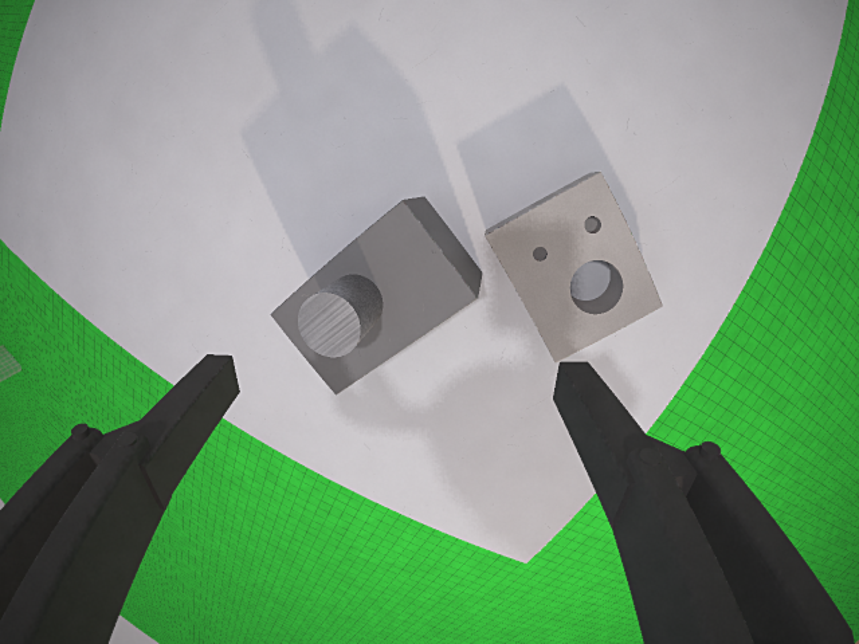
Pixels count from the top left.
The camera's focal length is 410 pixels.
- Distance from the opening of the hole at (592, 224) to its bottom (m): 0.009
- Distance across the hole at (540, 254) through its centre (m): 0.007
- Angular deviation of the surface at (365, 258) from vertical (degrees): 90
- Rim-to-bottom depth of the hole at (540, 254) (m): 0.003
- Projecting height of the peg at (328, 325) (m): 0.033
